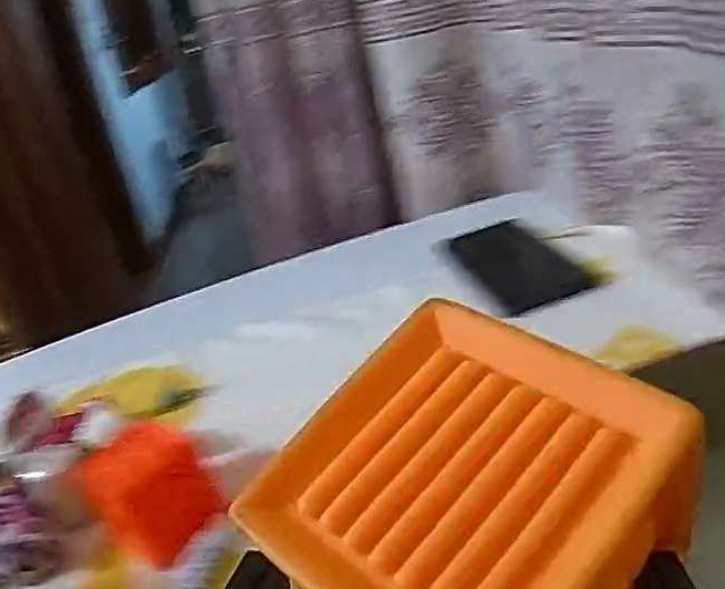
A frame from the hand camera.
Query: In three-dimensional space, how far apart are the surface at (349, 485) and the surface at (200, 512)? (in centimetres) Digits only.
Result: 24.6
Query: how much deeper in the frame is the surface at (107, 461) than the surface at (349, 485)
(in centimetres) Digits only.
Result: 22.4
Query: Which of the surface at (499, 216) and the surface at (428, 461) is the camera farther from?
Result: surface at (499, 216)
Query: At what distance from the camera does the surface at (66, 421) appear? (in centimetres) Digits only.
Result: 44.8
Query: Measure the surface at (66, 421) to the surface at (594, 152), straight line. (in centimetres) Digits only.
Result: 44.3
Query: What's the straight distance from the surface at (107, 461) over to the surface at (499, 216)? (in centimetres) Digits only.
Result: 44.4
